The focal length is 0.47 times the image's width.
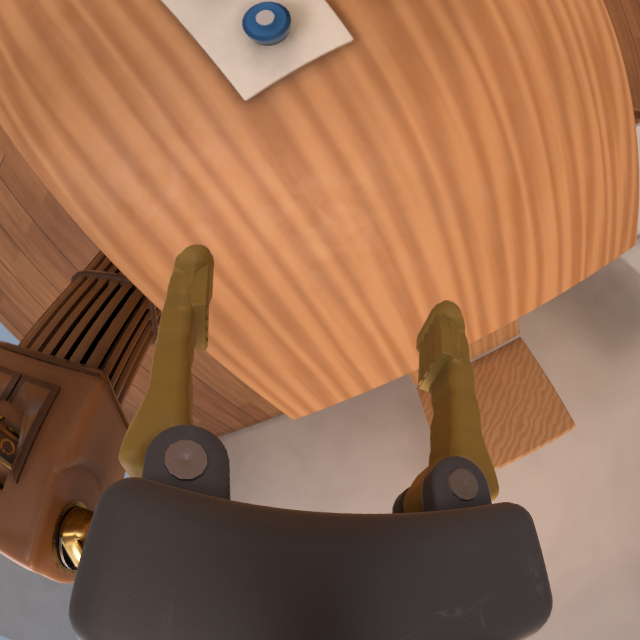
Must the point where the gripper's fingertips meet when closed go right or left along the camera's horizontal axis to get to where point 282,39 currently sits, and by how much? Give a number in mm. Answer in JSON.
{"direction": "left", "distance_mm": 38}

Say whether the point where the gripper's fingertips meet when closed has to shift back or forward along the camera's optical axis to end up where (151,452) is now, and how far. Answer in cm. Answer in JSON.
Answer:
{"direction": "back", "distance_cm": 8.6}

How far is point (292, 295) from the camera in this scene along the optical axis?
40.9 centimetres

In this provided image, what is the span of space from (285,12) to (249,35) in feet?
0.13

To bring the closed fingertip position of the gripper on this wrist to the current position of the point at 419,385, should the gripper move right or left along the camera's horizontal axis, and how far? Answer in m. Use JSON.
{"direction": "right", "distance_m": 0.039}

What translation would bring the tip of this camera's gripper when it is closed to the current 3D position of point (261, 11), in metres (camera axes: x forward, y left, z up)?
(0.017, 0.052, 0.254)

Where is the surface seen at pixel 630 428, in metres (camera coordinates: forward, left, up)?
(0.674, -1.264, -0.442)

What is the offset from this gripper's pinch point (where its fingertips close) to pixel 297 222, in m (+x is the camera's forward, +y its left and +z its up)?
(0.207, 0.029, 0.106)

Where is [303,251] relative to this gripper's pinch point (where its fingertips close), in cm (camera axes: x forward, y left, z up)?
(23.2, 2.3, 7.6)

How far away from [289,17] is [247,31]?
3.9cm

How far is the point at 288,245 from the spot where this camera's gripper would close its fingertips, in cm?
24.3

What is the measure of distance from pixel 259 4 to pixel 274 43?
46 millimetres

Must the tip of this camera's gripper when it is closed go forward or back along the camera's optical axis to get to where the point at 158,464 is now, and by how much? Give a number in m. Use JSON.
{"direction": "back", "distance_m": 0.087}

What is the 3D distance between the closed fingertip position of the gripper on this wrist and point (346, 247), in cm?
24.8

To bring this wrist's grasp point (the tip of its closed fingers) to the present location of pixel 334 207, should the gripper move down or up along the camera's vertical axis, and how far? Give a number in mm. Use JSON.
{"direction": "up", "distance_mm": 122}

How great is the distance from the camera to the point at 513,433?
72.4cm

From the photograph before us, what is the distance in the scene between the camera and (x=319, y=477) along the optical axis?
4.640 feet

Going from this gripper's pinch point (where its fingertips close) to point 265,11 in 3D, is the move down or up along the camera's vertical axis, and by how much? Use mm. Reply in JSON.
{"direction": "up", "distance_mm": 254}

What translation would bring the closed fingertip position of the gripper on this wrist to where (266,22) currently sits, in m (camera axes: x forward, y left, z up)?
(0.026, 0.048, 0.244)

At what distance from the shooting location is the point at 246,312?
42.3 cm
